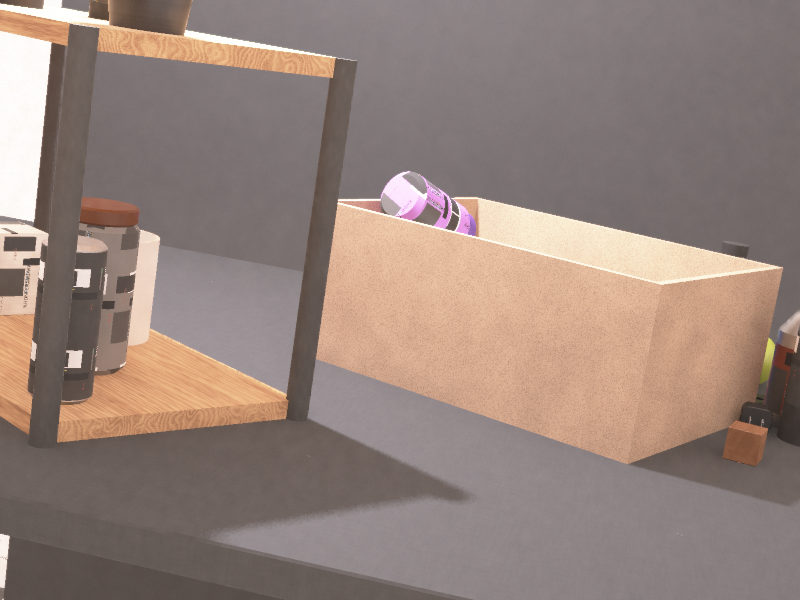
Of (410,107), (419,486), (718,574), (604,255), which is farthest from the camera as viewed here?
(410,107)

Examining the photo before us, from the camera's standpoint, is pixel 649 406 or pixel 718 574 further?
pixel 649 406

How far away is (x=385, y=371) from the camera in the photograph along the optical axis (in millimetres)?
1402

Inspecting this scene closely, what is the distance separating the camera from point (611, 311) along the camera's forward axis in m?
1.243

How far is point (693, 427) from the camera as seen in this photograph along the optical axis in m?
1.353

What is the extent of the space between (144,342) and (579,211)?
87.2 cm

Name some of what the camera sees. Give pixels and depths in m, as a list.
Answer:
- jar (424, 204): 1.448 m

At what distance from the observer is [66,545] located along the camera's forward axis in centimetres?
94.3

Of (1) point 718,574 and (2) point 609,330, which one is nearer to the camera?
(1) point 718,574

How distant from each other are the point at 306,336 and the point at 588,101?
3.040 feet

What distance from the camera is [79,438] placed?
1083 millimetres

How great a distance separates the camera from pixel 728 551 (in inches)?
41.48

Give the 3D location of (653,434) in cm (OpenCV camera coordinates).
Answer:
(23.9, 12.7, 127.7)

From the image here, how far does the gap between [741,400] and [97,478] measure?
2.417ft

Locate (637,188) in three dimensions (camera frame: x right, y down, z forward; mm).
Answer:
(351, -165, 2001)

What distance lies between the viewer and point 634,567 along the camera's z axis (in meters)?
0.990

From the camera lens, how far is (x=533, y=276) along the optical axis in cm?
128.9

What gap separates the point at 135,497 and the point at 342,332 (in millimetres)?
485
